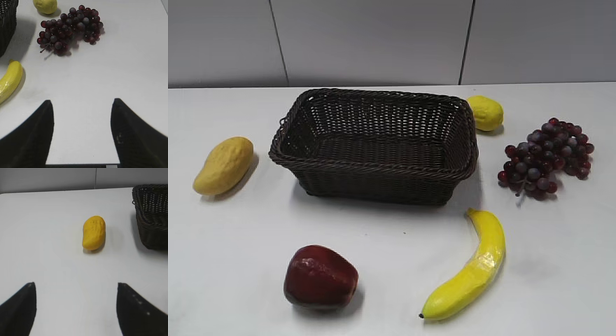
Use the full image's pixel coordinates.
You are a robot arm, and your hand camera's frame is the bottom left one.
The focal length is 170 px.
> For the mango located at x=93, y=232, what's the left/right correction for the gripper? Measure in cm. Format: JSON Use signs: + is right.
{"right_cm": 4.8}
> Depth reading at the mango located at x=93, y=232? Measure in cm. Format: JSON
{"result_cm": 44.2}
